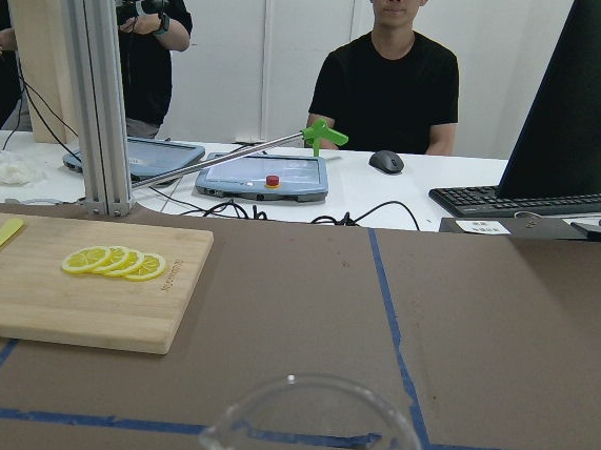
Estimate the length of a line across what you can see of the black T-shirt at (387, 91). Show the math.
Actual size ≈ 46.4 cm
Edges: (314, 89), (456, 94)
Size in pixels = √((456 − 314)² + (94 − 89)²) = 142 px
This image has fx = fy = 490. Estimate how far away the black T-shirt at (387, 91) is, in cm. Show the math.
Depth = focal length × actual size / size in pixels = 490 × 46.4 / 142 = 160.1 cm
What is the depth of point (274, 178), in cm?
106.5
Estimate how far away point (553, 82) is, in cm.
68.4
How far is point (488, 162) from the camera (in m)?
1.37
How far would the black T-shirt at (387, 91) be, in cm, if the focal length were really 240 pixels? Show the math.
Depth = focal length × actual size / size in pixels = 240 × 46.4 / 142 = 78.4 cm
